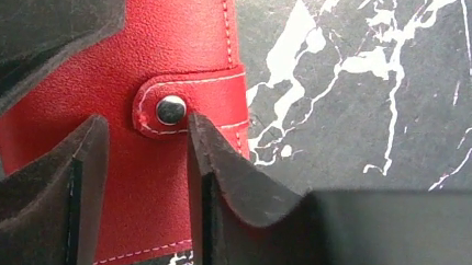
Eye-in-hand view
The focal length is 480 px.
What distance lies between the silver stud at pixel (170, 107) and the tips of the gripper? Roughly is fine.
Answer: About 1 cm
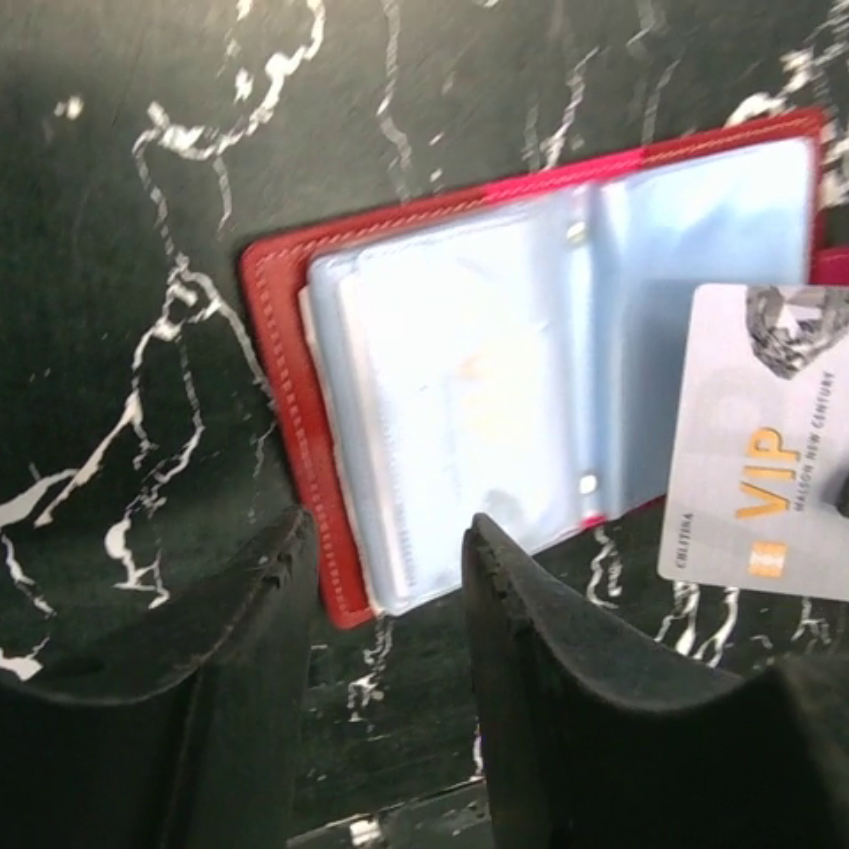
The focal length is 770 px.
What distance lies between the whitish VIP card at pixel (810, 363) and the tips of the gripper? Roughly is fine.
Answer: About 11 cm
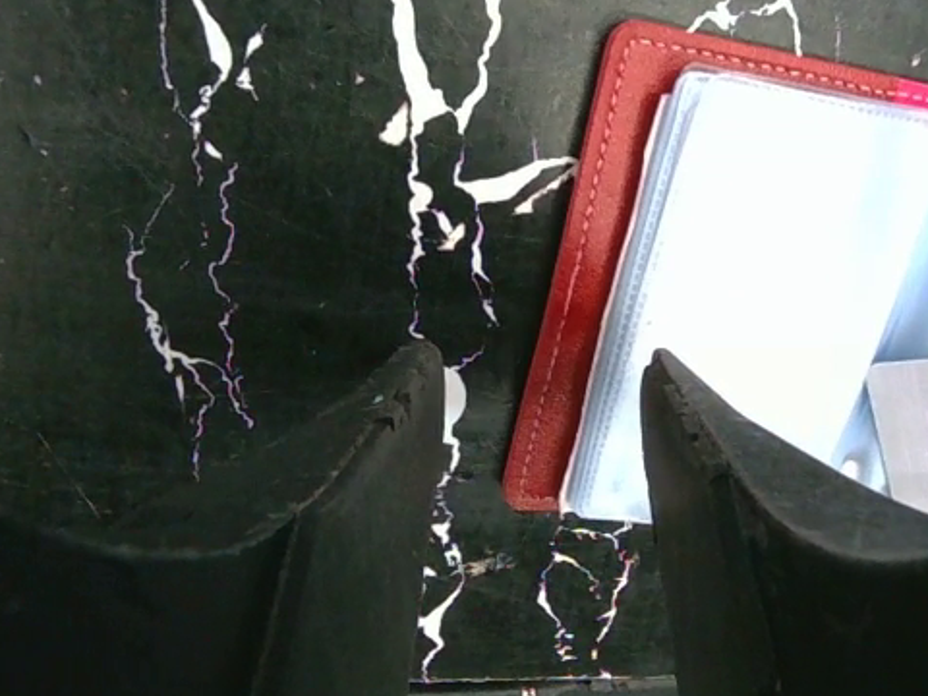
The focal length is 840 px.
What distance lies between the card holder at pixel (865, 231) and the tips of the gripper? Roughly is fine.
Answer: About 7 cm
